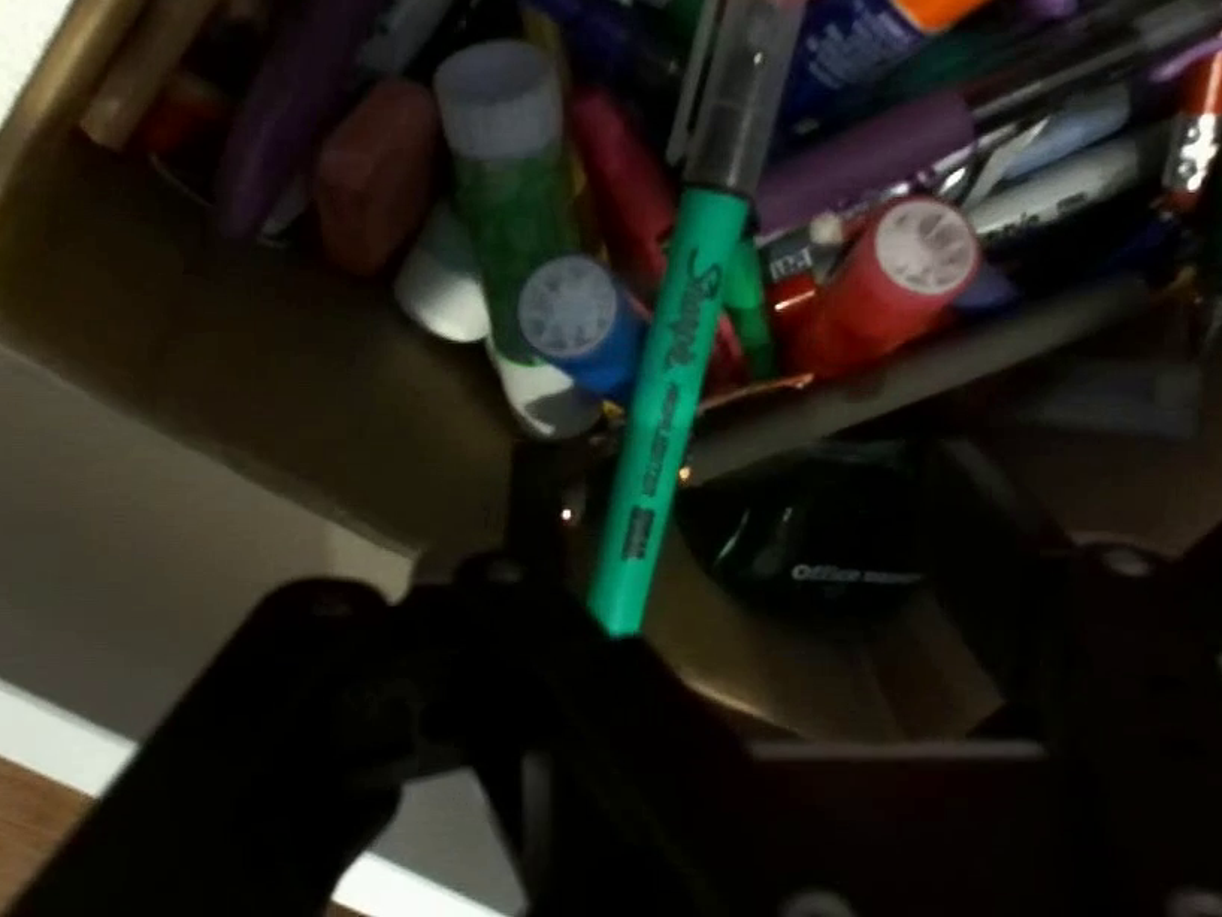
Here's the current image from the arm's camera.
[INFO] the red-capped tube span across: 2.0 cm
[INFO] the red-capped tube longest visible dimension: 3.9 cm
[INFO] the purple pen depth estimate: 18.0 cm
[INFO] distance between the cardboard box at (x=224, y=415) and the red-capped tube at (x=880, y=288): 10.8 cm
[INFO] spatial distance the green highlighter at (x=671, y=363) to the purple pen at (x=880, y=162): 4.9 cm
